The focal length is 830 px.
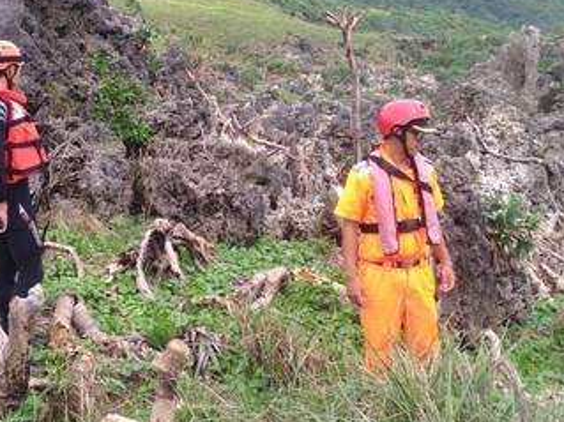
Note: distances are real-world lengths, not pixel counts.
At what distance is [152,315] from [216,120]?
6.07 m

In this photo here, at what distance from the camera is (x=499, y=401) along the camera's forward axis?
3.47 meters

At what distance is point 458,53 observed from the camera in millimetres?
38284

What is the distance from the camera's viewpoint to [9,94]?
4354mm

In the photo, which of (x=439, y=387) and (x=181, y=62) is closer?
(x=439, y=387)

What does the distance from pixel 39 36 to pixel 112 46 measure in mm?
1241

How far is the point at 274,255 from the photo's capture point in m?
7.90

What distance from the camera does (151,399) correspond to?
4.02 m

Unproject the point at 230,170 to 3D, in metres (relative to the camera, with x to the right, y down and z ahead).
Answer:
(-0.55, -0.43, 8.81)

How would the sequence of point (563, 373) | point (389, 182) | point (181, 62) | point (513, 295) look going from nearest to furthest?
1. point (389, 182)
2. point (563, 373)
3. point (513, 295)
4. point (181, 62)

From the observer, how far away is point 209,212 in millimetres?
8174

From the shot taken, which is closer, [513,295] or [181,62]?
[513,295]

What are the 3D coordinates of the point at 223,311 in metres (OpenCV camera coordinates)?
(-0.41, 0.70, 5.76)

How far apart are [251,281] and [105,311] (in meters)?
1.28

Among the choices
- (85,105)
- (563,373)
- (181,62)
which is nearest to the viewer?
(563,373)

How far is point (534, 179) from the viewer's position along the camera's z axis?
10.1 metres

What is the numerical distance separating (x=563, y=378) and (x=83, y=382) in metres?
3.45

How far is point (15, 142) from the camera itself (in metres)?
4.36

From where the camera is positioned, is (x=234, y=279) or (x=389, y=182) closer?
(x=389, y=182)

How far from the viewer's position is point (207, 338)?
476 centimetres

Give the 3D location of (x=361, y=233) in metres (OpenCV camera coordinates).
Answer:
(0.43, 0.13, 4.63)

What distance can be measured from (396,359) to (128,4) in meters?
36.5

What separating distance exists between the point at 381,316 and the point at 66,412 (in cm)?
179
